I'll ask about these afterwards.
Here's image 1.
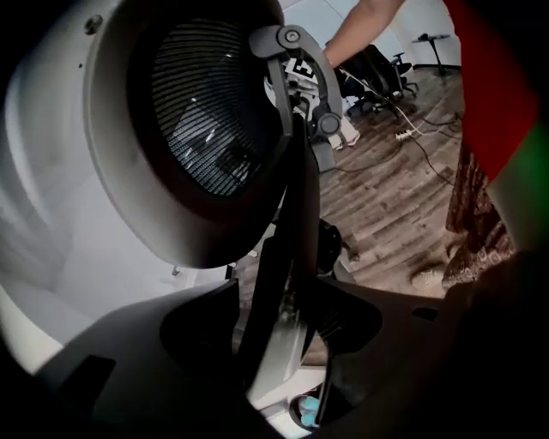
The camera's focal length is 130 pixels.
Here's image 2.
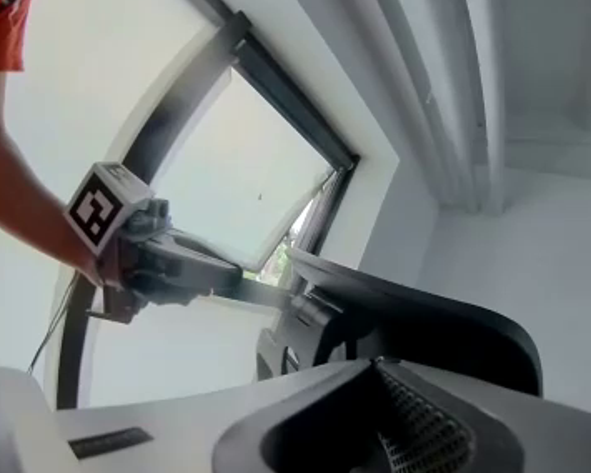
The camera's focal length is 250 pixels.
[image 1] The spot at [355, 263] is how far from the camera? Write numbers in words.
Eight hundred fifty-five millimetres
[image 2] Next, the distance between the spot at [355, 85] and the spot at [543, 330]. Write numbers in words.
Two thousand one hundred fifteen millimetres
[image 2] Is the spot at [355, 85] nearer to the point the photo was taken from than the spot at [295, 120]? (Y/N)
Y
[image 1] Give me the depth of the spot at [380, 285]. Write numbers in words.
Six hundred sixty-five millimetres
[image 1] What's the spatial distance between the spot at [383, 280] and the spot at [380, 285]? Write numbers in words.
Forty-one millimetres
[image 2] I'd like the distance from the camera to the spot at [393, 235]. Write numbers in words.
One thousand four hundred forty-two millimetres
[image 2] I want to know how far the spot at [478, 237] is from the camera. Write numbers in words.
One thousand seven hundred fifty-one millimetres
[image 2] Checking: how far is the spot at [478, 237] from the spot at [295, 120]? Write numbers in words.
One thousand seven hundred fifty-nine millimetres
